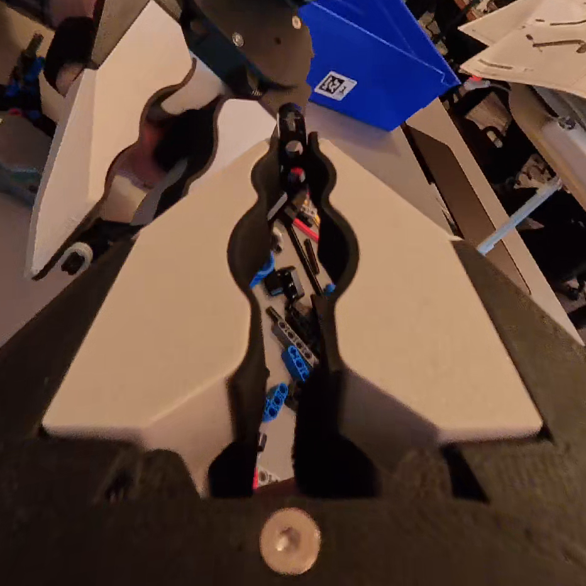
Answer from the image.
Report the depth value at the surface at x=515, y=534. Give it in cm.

5.6

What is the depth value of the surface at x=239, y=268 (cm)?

9.3

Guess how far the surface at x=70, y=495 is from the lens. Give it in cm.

6.2

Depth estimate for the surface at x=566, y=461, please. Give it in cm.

6.5

